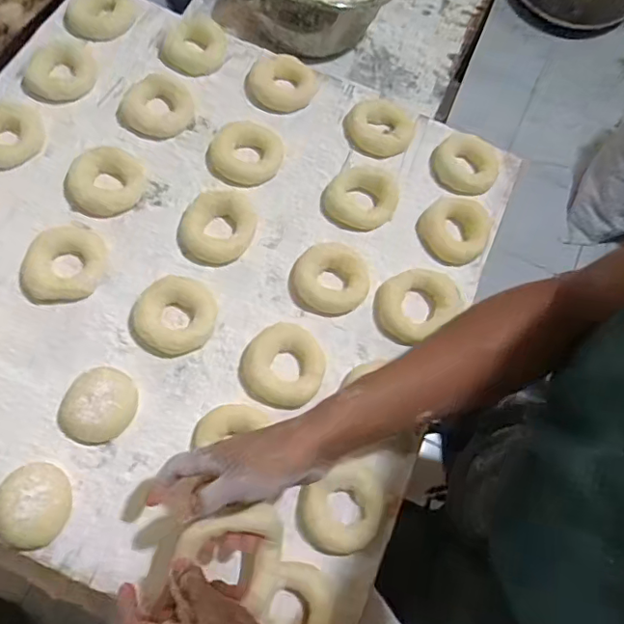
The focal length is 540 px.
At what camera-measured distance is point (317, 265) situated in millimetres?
541

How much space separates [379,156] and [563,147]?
4.537 feet

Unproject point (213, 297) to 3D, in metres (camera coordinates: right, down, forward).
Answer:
(-0.096, -0.014, 0.526)

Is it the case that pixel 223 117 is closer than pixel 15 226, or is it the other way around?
pixel 15 226

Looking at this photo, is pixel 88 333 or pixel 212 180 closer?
pixel 88 333

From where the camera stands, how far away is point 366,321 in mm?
537

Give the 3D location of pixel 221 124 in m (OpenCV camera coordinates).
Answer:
(-0.101, -0.209, 0.598)

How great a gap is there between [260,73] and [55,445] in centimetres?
44.8

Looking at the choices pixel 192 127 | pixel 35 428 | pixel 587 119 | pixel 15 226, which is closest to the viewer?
pixel 35 428

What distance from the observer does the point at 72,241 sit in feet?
1.748

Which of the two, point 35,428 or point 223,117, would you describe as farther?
point 223,117

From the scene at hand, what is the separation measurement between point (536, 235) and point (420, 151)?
4.228 ft

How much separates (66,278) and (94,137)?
0.536 ft

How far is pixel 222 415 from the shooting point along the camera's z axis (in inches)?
18.74

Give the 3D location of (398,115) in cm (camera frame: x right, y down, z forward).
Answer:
(10.1, -22.9, 62.0)

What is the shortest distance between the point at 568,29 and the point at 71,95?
1.770 meters

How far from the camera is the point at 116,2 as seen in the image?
2.086 ft

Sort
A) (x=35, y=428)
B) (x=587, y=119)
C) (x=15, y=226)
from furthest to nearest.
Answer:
(x=587, y=119), (x=15, y=226), (x=35, y=428)

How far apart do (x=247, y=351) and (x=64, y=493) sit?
19.0 centimetres

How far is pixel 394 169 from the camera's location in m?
0.592

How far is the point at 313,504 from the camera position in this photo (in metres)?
0.468

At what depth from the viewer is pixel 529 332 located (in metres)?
0.394

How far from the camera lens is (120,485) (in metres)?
0.469
